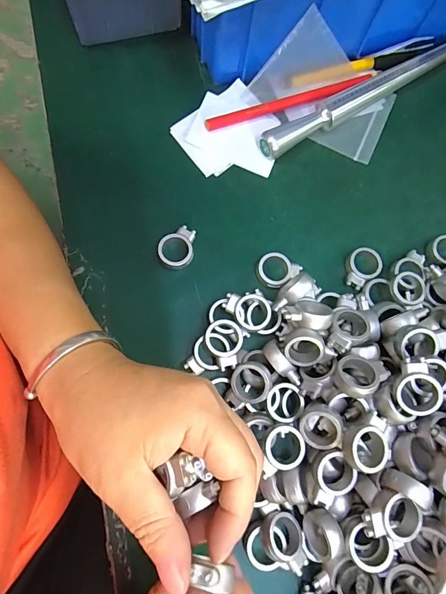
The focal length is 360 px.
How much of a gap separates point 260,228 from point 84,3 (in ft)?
0.708

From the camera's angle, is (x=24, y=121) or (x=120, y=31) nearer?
(x=120, y=31)

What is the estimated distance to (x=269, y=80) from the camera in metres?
0.302

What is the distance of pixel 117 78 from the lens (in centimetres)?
31.2

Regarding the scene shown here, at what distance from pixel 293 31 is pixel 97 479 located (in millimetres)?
321

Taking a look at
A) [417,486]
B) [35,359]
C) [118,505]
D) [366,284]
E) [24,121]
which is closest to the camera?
[118,505]

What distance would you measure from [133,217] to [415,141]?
0.254m

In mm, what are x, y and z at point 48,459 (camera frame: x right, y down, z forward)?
(-140, 130, 292)

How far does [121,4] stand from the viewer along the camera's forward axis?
0.286 m

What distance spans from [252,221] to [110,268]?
115mm

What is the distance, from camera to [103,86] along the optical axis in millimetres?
310

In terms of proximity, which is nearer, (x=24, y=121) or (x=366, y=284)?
(x=366, y=284)

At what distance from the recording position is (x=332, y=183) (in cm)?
30.4

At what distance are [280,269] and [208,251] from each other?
5.7cm

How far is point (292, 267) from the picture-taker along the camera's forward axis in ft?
0.899

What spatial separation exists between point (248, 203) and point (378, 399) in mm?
172

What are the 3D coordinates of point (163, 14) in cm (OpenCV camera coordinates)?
(-5.0, -23.6, 30.4)

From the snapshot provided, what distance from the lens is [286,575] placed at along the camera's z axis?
230mm

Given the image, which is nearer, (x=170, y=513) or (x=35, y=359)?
(x=170, y=513)

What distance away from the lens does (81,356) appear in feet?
0.597

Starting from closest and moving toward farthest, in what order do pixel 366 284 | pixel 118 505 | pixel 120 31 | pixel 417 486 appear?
pixel 118 505
pixel 417 486
pixel 366 284
pixel 120 31

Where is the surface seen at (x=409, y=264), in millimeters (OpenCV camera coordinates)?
(145, -26, 283)

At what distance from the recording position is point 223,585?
16.3 centimetres
